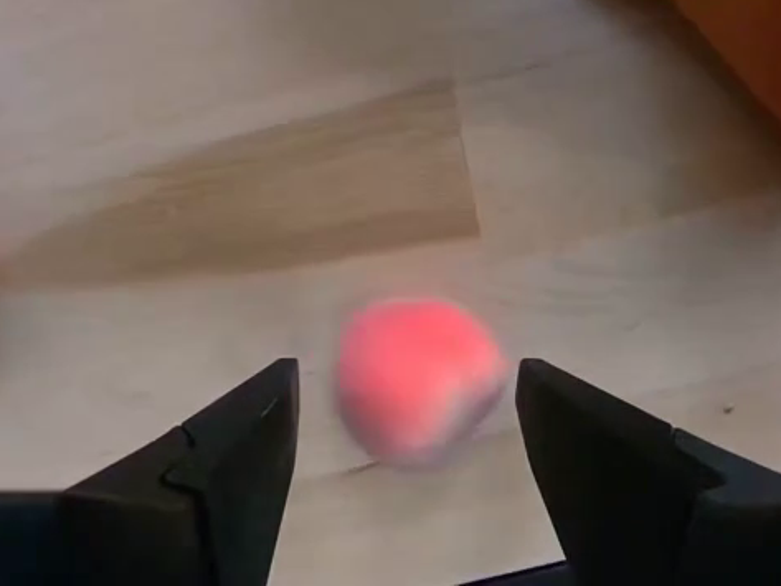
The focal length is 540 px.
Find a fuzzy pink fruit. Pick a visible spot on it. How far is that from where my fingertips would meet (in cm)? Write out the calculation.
Where the fingertips would meet: pixel (419, 387), depth ≈ 11.0 cm
Fuzzy pink fruit: pixel (420, 360), depth ≈ 12.0 cm
Forward = object depth - fingertip depth = 12.0 - 11.0 = 1.0 cm
Right of the fingertips ≈ 0.1 cm
Down from the fingertips ≈ -0.4 cm
Distance = √(forward² + right² + down²) = √(1.0² + 0.1² + (-0.4)²) = 1.1 cm
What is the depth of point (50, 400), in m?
0.122
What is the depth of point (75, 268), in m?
0.109
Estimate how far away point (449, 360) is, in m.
0.120
